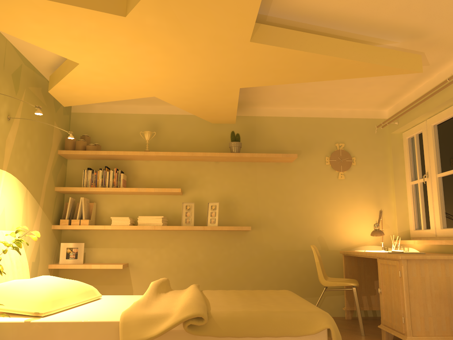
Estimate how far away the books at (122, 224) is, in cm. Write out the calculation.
Opposite edges: (111, 224), (134, 224)
Physical size ≈ 25.1 cm
Size in pixels = 134 - 111 = 23 px
Focal length ≈ 390 px
Distance from the camera = focal length * physical size / size in pixels = 390 * 25.1 / 23 = 425.6 cm
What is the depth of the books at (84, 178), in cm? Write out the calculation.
Opposite edges: (86, 169), (84, 186)
Physical size ≈ 19.3 cm
Size in pixels = sqrt((86 - 84)^2 + (186 - 169)^2) = 17 px
Distance from the camera = focal length * physical size / size in pixels = 390 * 19.3 / 17 = 442.8 cm
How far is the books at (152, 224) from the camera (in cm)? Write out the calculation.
Opposite edges: (137, 224), (167, 224)
Physical size ≈ 32.3 cm
Size in pixels = 167 - 137 = 30 px
Distance from the camera = focal length * physical size / size in pixels = 390 * 32.3 / 30 = 419.9 cm
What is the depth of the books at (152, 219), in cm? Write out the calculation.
Opposite edges: (137, 219), (167, 219)
Physical size ≈ 32.2 cm
Size in pixels = 167 - 137 = 30 px
Distance from the camera = focal length * physical size / size in pixels = 390 * 32.2 / 30 = 418.6 cm
